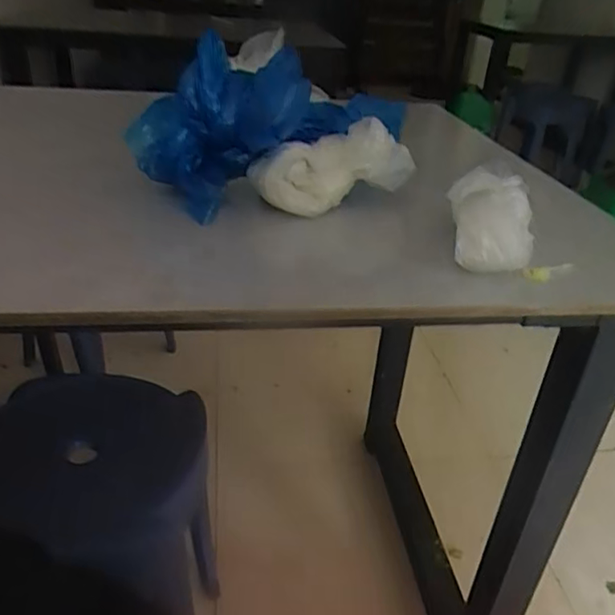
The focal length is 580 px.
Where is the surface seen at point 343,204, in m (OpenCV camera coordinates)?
(0.033, -0.095, 0.535)

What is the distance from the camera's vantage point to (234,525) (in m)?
1.11

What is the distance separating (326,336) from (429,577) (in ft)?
2.03

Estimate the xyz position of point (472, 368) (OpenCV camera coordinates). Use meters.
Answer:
(0.499, 0.183, 1.757)

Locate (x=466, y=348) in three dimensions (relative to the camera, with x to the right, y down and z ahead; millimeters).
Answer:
(467, 119, 1702)

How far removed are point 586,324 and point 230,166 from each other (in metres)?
0.34

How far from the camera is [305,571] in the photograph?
106.6 cm

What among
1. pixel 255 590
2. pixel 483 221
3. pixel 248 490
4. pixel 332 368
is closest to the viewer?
pixel 483 221

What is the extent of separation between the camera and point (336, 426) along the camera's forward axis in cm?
126.3

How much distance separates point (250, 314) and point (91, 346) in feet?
2.59

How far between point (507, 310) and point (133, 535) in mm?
412

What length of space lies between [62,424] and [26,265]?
0.930 feet

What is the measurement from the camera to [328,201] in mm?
514

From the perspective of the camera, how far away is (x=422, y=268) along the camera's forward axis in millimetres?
519

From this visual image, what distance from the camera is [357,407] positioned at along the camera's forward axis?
1456mm

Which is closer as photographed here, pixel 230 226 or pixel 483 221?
pixel 483 221

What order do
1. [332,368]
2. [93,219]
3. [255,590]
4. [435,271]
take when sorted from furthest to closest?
[332,368]
[255,590]
[93,219]
[435,271]

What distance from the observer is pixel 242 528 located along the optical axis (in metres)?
1.10

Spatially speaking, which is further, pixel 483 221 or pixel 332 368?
pixel 332 368

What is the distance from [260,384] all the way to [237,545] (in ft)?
1.41

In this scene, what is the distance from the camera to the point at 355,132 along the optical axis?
0.51 meters

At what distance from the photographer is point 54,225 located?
33.19 inches

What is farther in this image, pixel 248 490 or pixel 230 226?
pixel 248 490
